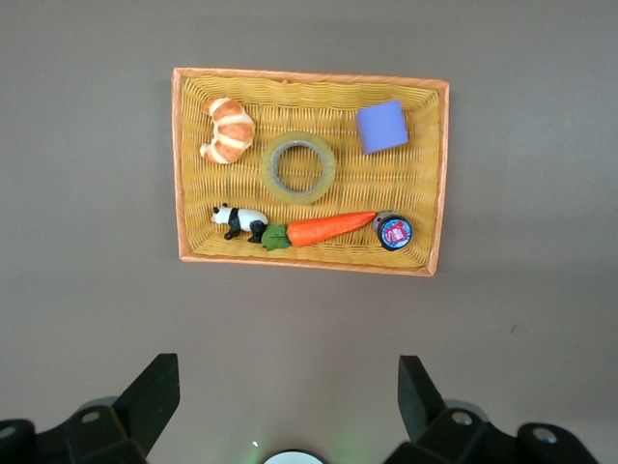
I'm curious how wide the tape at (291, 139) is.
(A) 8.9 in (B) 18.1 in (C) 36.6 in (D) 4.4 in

(D) 4.4 in

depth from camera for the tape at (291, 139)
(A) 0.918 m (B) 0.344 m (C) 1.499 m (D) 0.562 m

(D) 0.562 m

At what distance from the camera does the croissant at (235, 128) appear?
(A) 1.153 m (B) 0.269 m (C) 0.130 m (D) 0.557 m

(D) 0.557 m

